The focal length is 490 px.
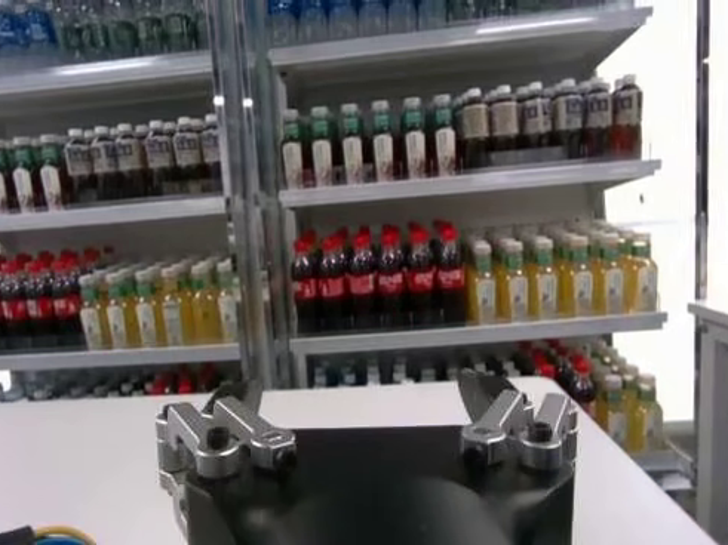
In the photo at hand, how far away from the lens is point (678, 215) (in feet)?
4.794

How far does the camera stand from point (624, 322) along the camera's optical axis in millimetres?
1138

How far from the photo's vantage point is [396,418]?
1.868 feet

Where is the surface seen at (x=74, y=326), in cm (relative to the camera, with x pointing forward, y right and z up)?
(125.1, -75.3, -14.1)

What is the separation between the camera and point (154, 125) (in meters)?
1.224

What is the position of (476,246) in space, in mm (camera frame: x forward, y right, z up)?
(1182, 268, 62)

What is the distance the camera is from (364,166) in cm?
120.0

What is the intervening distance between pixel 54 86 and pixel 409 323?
1069 millimetres

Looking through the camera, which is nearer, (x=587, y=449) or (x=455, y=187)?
(x=587, y=449)

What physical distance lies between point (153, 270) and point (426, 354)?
2.523 ft

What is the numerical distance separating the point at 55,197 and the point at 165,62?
44.9 centimetres

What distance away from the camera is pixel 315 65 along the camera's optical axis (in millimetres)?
1191

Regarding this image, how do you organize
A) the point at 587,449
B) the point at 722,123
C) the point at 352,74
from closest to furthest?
the point at 587,449, the point at 352,74, the point at 722,123

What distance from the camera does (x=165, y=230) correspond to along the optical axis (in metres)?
1.499

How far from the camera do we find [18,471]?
19.74 inches

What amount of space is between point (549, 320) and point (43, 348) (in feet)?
4.203

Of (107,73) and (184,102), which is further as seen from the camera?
(184,102)

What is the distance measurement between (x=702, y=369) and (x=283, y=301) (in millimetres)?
912

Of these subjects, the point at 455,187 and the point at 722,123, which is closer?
the point at 455,187

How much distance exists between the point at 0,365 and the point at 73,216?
1.459ft

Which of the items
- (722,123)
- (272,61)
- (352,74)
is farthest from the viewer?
(722,123)

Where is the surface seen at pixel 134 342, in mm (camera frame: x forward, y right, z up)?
(1238, -589, -180)

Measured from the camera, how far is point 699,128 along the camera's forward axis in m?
1.012
